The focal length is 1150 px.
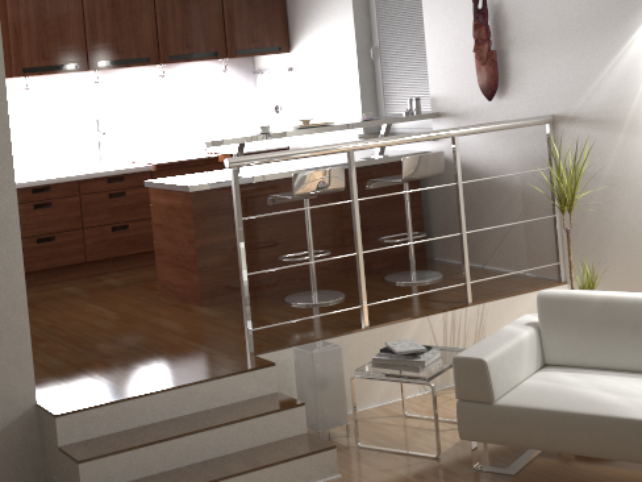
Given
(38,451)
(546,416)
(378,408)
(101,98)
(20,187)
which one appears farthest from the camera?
(101,98)

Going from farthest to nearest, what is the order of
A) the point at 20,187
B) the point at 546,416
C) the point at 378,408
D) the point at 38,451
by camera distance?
the point at 20,187 → the point at 378,408 → the point at 38,451 → the point at 546,416

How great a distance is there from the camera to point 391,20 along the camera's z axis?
343 inches

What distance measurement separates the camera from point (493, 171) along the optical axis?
7.85 m

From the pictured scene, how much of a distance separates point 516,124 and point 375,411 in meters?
1.95

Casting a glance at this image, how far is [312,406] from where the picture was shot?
615cm

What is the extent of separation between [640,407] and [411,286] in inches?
104

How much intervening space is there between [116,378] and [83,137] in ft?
12.1

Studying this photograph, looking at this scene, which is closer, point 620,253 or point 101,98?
point 620,253

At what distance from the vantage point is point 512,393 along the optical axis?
18.0 feet

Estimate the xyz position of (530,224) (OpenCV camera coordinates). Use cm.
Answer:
(134, -12, 765)

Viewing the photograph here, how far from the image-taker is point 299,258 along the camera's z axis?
741 cm

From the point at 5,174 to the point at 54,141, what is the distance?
394 centimetres

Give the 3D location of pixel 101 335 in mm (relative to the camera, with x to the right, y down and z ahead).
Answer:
(-1312, 561, 6909)

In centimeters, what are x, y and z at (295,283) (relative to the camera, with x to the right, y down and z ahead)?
(-18, 28, 788)

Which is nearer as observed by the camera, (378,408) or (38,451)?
(38,451)

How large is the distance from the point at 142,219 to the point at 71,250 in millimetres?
646

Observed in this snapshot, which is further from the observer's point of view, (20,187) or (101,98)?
(101,98)

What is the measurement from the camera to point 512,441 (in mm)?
5385

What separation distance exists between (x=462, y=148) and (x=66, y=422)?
373cm

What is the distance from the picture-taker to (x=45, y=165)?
29.7ft

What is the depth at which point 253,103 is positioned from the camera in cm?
1024

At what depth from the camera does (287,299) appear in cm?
746
